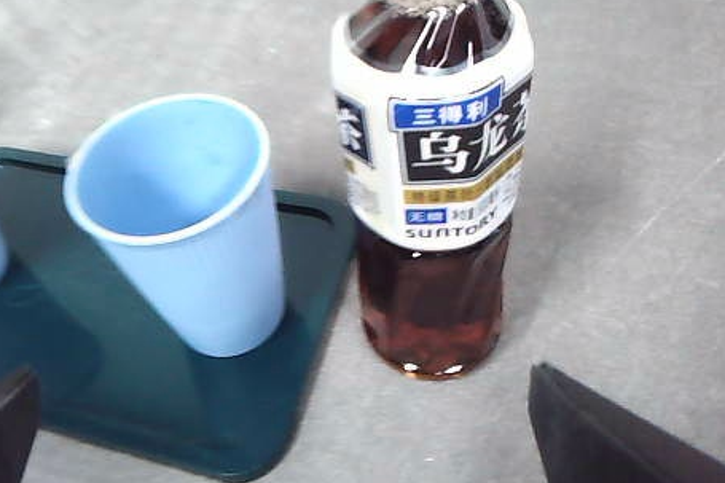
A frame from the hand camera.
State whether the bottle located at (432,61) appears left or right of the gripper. right
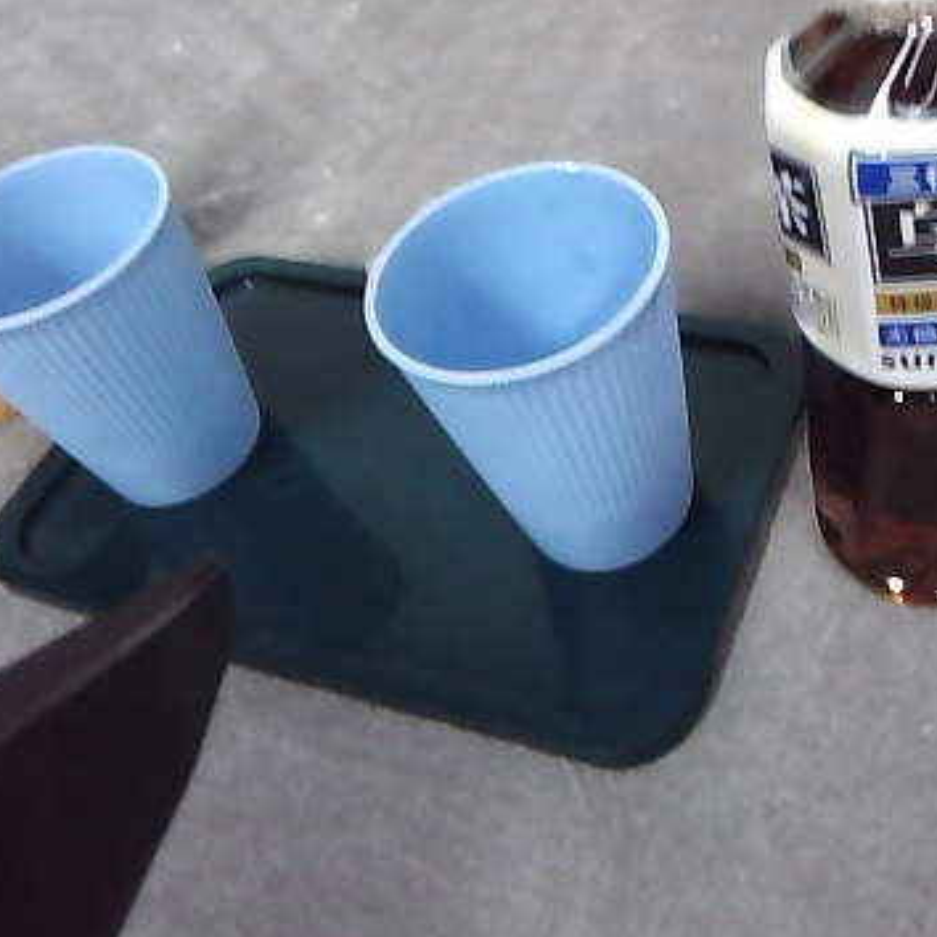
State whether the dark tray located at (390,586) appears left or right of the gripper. left
